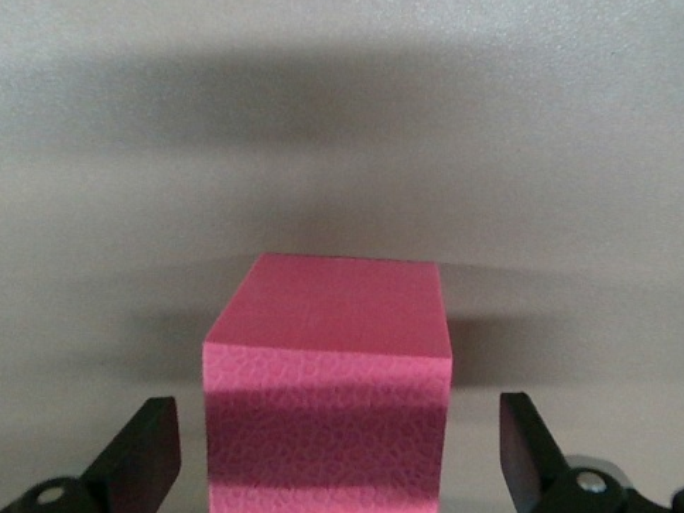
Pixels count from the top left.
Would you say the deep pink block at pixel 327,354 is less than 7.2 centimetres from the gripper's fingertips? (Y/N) Y.
